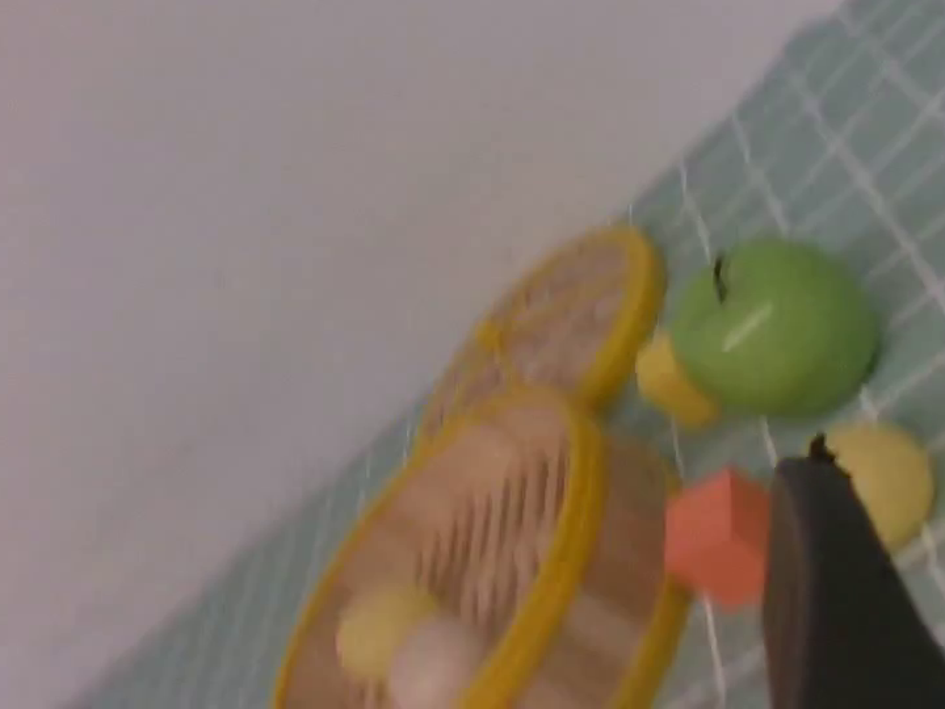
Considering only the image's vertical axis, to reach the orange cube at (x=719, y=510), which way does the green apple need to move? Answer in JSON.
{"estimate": "down"}

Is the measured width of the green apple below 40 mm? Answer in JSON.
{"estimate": false}

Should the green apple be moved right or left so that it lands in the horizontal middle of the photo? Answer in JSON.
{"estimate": "left"}

